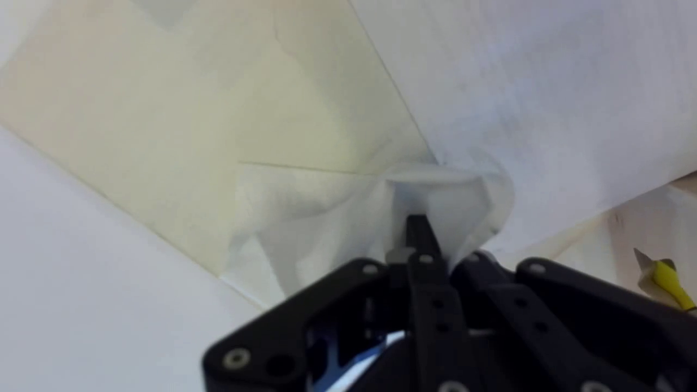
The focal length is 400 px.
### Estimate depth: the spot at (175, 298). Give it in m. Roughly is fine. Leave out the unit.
0.21

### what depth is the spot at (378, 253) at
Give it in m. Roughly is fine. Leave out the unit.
0.16

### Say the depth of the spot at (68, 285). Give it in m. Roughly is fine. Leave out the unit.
0.21

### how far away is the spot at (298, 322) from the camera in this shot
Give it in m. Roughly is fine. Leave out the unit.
0.10

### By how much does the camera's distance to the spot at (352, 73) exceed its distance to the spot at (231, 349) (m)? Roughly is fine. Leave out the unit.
0.08

